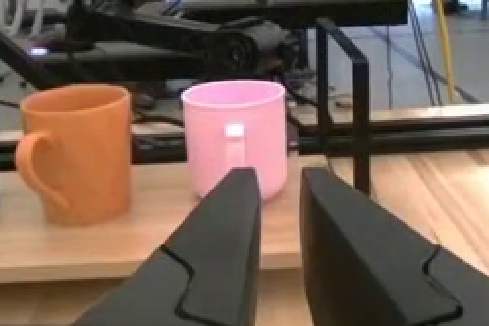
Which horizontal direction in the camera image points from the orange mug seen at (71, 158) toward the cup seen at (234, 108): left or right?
Right
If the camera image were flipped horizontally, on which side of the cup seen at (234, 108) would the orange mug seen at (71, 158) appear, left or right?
Right
